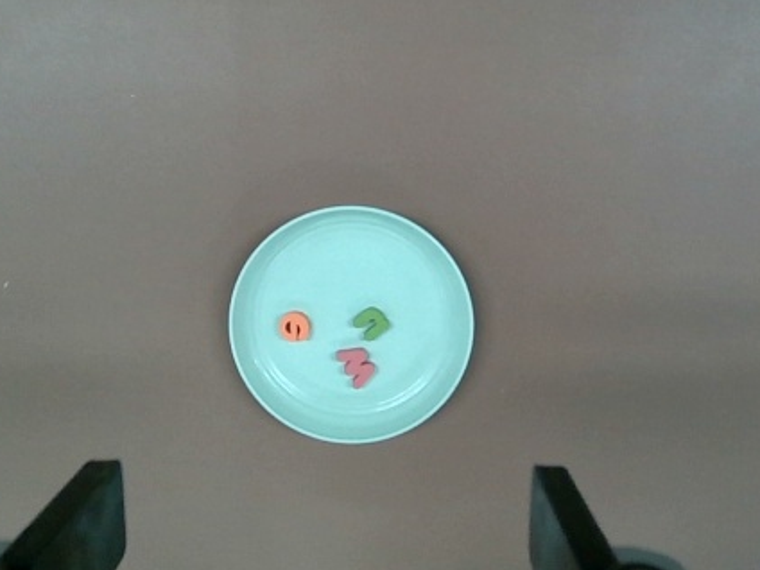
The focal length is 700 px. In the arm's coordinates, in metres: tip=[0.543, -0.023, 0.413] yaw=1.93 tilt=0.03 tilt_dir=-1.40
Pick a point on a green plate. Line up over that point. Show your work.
Green plate: at (400, 259)
Going straight down, the gripper lands at: (374, 246)
Gap right in the picture ≈ 0.021 m
Gap up in the picture ≈ -0.011 m
Picture right, in the arm's axes = (cos(yaw), sin(yaw)) = (cos(1.93), sin(1.93)) = (-0.352, 0.936)
Picture up, in the arm's axes = (-sin(yaw), cos(yaw)) = (-0.936, -0.352)
Move = gap right · picture right + gap up · picture up = 0.021 · (-0.352, 0.936) + (-0.011) · (-0.936, -0.352) = (0.003, 0.024) m
New position = tip + move = (0.543, -0.023) + (0.003, 0.024) = (0.546, 0.001) m
Length of the move = √(0.003² + 0.024²) = 0.024 m
Already lined up (within 0.02 m)? 0.024 ≥ 0.02, so no
